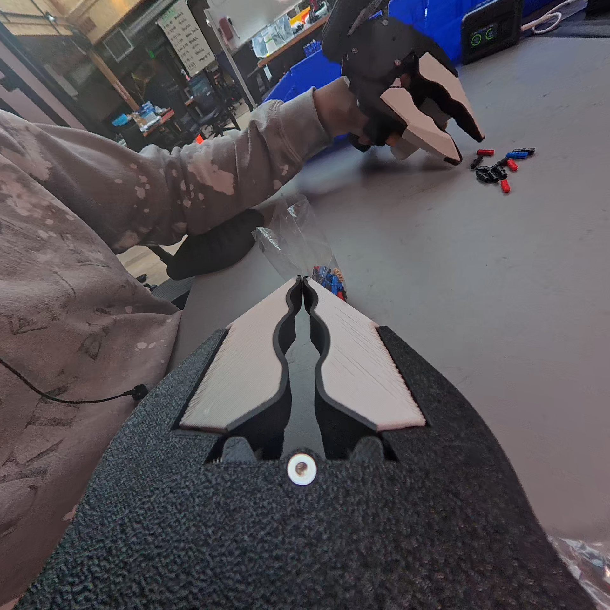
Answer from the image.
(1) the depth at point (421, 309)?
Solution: Its depth is about 0.189 m.
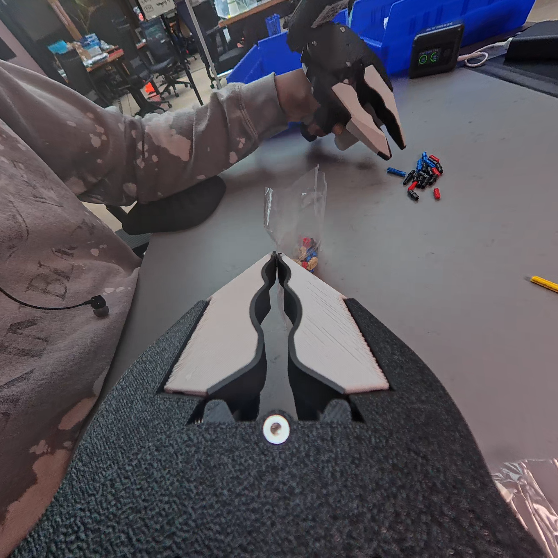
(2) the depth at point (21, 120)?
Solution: Its depth is about 0.253 m.
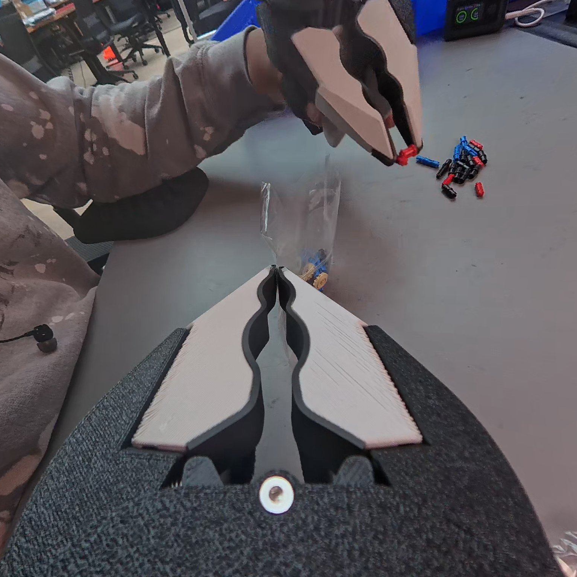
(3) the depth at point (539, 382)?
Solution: Its depth is about 0.164 m.
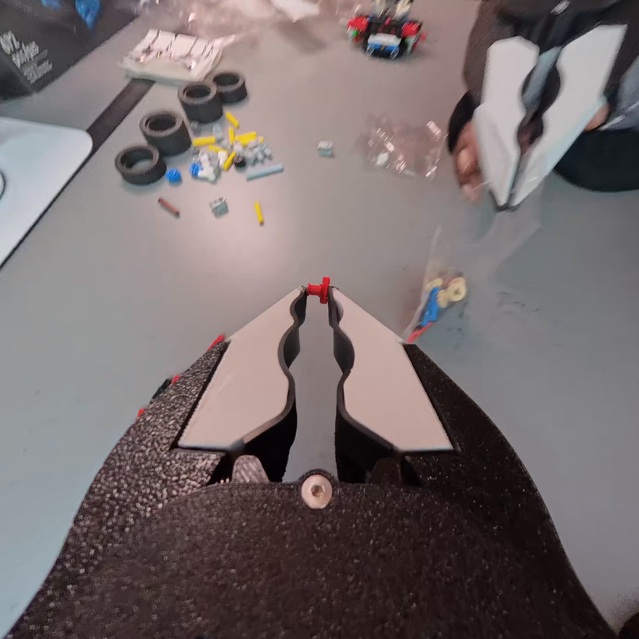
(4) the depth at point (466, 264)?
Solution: Its depth is about 0.238 m.
